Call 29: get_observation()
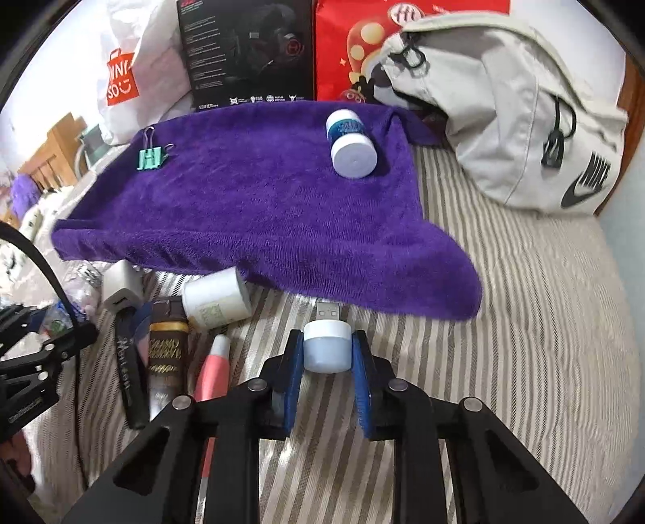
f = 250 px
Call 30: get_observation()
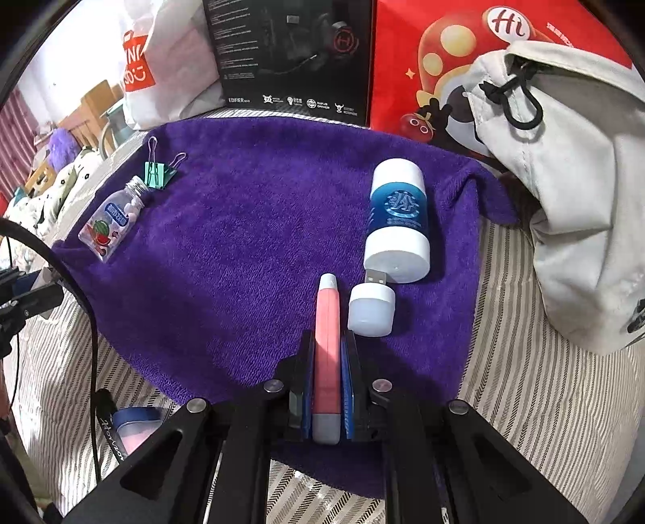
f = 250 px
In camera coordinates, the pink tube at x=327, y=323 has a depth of 11.9 centimetres.
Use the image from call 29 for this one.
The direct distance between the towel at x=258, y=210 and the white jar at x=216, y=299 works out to 8.6 centimetres.
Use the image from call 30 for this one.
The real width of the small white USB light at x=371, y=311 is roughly 2.2 centimetres.
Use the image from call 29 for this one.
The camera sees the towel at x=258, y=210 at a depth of 17.6 centimetres.
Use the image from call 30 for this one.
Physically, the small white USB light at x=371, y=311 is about 3.4 centimetres in length.
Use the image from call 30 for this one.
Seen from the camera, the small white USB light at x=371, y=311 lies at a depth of 11.5 centimetres.
